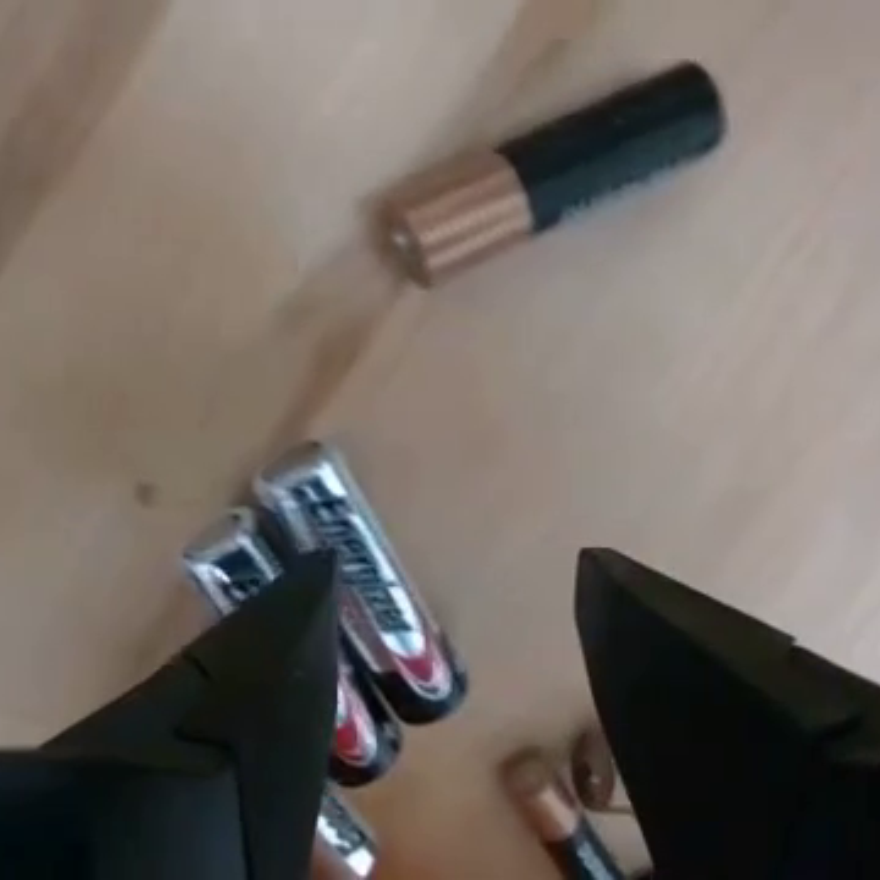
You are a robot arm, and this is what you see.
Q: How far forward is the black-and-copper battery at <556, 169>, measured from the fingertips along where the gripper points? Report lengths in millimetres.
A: 17 millimetres
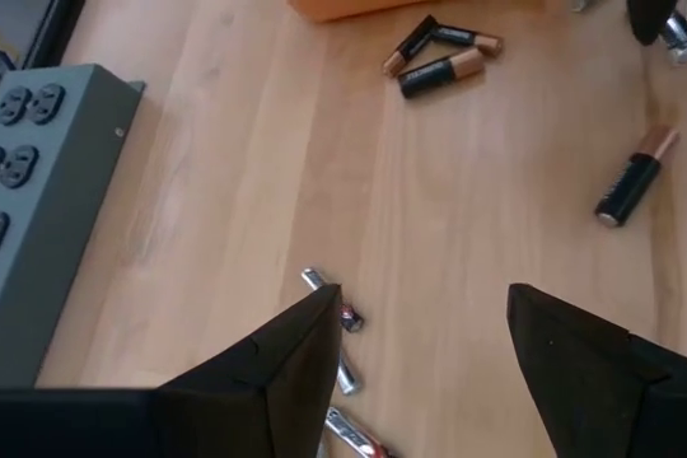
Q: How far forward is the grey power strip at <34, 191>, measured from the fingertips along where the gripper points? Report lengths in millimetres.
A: 172 millimetres
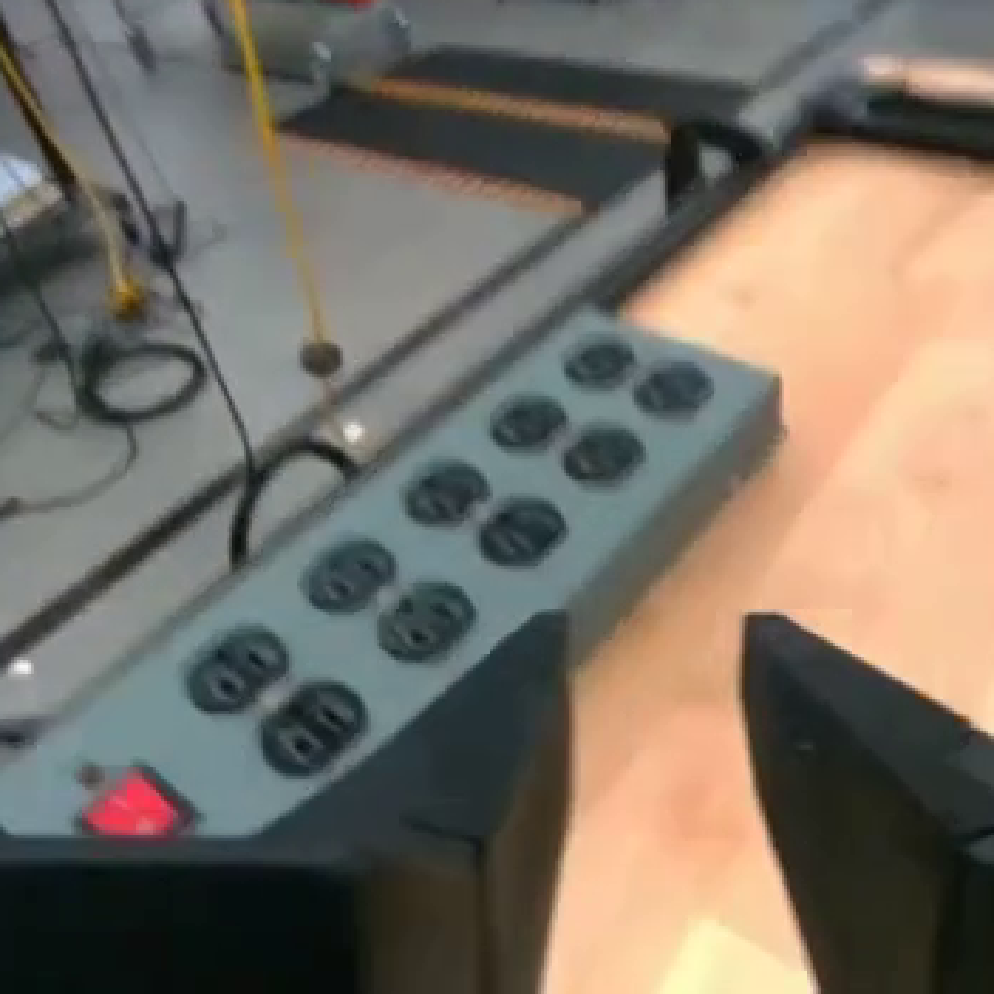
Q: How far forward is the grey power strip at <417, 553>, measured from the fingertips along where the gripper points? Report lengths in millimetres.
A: 214 millimetres
